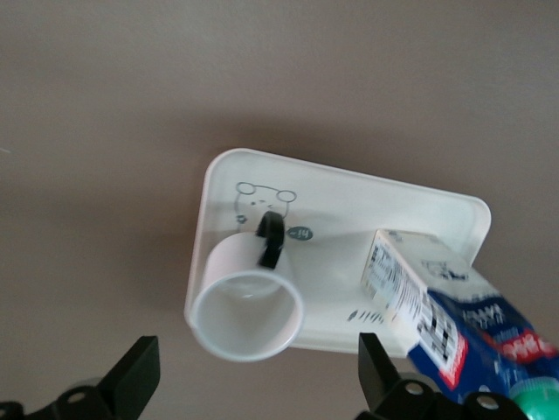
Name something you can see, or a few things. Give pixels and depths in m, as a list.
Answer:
- tray (340, 197): 0.346 m
- milk (453, 314): 0.251 m
- cup (246, 311): 0.363 m

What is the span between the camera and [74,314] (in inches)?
14.55

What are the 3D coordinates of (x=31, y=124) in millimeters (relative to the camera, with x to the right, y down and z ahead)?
(-220, -78, 293)

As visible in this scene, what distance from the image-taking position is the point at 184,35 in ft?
0.92

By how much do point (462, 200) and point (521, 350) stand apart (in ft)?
0.58

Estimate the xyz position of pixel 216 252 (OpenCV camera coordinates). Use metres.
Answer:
(-0.065, 0.038, 0.333)

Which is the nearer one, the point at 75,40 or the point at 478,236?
the point at 75,40

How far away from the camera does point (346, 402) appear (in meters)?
0.47

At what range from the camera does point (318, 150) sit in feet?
1.08

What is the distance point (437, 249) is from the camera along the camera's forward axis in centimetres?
34.1

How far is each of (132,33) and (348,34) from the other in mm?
181

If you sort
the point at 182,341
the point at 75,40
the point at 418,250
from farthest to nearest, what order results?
1. the point at 182,341
2. the point at 418,250
3. the point at 75,40

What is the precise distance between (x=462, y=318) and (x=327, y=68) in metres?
0.23

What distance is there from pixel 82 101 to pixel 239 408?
410 millimetres

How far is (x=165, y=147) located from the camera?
1.025 ft

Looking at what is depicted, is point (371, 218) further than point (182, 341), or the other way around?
point (182, 341)

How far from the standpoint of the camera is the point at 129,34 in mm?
276

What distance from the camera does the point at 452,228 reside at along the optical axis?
37.3 cm
